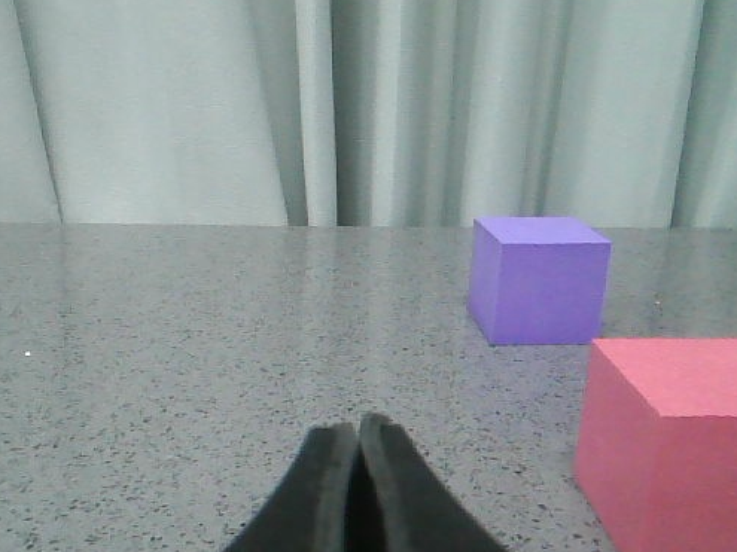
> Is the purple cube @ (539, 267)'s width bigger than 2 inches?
yep
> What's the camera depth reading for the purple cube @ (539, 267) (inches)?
15.5 inches
